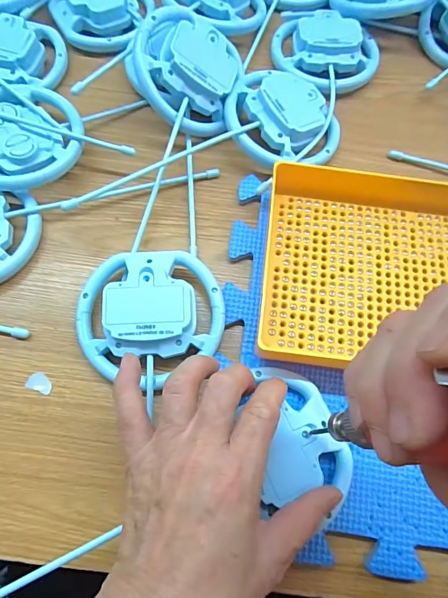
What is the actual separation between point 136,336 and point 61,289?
85mm

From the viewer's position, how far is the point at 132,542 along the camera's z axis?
0.640ft

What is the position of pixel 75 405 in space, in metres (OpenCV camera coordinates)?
(-0.105, 0.075, 0.281)

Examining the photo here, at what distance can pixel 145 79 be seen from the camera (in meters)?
0.325

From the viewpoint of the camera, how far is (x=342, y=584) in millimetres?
246

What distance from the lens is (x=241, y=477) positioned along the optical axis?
18.9cm

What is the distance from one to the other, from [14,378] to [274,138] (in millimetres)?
275

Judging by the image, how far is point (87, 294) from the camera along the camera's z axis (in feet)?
0.955

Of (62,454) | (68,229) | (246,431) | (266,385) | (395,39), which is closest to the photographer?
(246,431)

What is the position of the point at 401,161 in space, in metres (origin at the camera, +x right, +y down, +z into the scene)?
(0.161, -0.125, 0.364)

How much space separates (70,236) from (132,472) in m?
0.199

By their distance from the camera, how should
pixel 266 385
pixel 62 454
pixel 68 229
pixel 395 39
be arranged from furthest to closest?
1. pixel 395 39
2. pixel 68 229
3. pixel 62 454
4. pixel 266 385

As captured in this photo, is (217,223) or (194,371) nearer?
(194,371)

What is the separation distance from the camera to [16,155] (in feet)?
1.050

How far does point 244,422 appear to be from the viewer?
8.27 inches

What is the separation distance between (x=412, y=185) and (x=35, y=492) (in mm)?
336

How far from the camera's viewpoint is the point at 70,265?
1.040 feet

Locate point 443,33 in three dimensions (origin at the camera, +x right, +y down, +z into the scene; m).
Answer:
(0.226, -0.273, 0.411)

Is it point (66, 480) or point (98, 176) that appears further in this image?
point (98, 176)

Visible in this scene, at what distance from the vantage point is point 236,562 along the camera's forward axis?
0.179 metres

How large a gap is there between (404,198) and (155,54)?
0.745 ft

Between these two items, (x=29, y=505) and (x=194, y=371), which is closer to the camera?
(x=194, y=371)

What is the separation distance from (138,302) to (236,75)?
0.732ft
